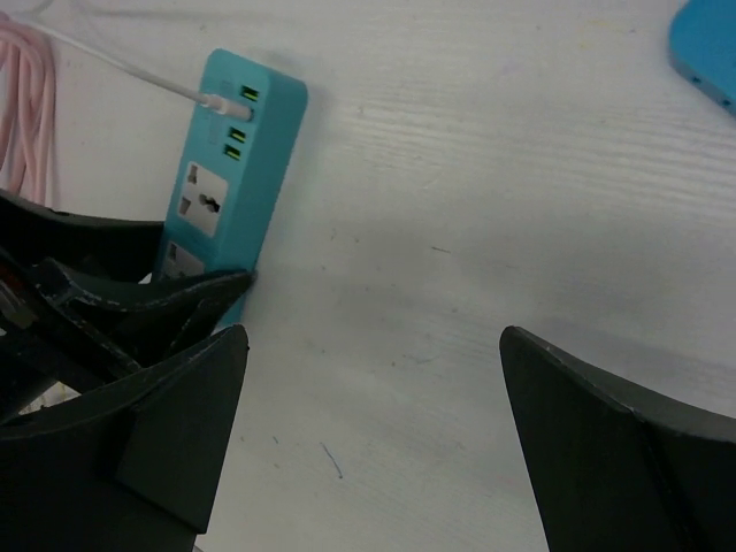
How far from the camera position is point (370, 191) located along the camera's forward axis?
232 millimetres

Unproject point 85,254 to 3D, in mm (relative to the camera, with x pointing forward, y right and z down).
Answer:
(239, -155, -15)

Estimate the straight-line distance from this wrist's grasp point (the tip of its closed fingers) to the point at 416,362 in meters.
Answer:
0.088

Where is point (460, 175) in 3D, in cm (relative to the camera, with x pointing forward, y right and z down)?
(20.8, 3.8, -5.0)

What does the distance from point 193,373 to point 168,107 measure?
25.9cm

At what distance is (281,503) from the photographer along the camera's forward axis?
29.5 centimetres

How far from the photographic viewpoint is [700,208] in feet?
0.540

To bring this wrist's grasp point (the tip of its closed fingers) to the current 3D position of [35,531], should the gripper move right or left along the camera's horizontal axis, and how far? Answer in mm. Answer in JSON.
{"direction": "left", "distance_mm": 47}

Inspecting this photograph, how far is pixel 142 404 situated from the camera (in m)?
0.085

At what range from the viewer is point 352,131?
23.3cm

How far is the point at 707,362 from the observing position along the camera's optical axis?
0.169 m

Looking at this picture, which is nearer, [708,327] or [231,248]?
[708,327]

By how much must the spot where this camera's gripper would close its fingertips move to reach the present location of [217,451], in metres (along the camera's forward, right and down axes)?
(-0.025, -0.043, 0.028)

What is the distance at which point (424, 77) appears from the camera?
210mm

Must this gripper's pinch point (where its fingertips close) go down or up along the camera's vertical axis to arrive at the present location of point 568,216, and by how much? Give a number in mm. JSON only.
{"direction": "up", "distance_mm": 46}

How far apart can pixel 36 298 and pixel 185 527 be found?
11.8cm

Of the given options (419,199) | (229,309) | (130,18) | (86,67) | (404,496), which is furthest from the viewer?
(86,67)

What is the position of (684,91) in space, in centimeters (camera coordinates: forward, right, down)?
(16.2, 11.2, -7.0)

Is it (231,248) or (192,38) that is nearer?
(231,248)

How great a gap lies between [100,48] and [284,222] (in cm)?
21.7

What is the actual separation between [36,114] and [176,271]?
23.8cm

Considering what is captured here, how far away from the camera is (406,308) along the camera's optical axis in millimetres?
231

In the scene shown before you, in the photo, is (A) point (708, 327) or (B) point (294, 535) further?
(B) point (294, 535)

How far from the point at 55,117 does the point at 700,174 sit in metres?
0.453

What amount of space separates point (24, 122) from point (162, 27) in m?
0.176

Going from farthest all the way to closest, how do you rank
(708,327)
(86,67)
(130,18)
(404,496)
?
(86,67) → (130,18) → (404,496) → (708,327)

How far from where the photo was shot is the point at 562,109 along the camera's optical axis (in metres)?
0.183
